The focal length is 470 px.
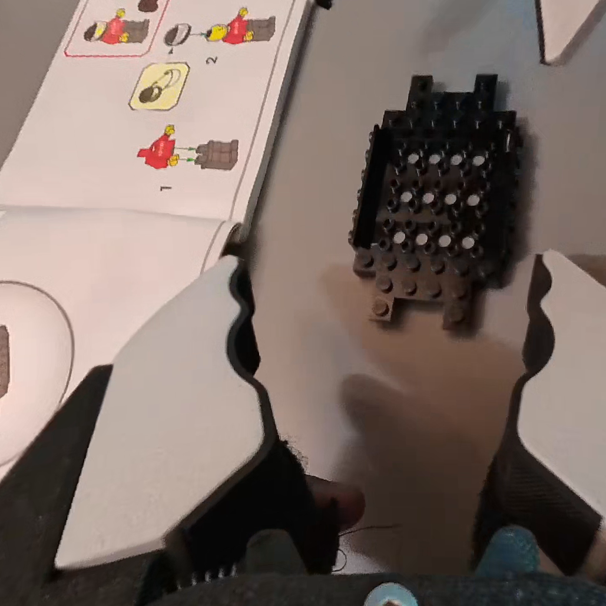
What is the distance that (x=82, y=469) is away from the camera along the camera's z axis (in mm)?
78

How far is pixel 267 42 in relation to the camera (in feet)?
0.691

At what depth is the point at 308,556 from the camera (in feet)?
0.436

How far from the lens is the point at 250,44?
214 millimetres

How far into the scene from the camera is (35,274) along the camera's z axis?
0.214 metres

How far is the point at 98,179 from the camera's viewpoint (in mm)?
221

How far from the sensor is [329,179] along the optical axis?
0.596 ft

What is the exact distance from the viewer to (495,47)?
0.169 m

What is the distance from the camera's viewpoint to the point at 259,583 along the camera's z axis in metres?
0.056
